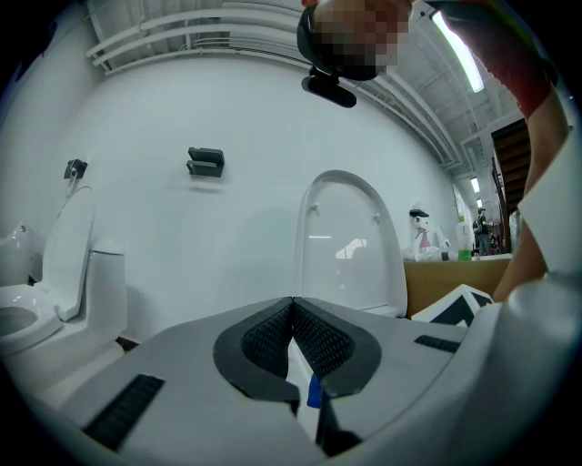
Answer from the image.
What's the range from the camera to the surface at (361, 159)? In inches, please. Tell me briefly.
The surface at (361, 159) is at a depth of 38.8 inches.

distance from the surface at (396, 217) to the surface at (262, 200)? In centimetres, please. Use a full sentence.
The direct distance between the surface at (396, 217) and the surface at (262, 200) works out to 111.1 centimetres.

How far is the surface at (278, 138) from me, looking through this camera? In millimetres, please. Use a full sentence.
Seen from the camera, the surface at (278, 138) lies at a depth of 784 millimetres.

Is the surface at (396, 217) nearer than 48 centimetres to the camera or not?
No.

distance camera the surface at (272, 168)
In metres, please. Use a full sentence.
Measured from the camera, the surface at (272, 168) is 0.739 metres away.

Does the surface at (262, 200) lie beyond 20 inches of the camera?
Yes.

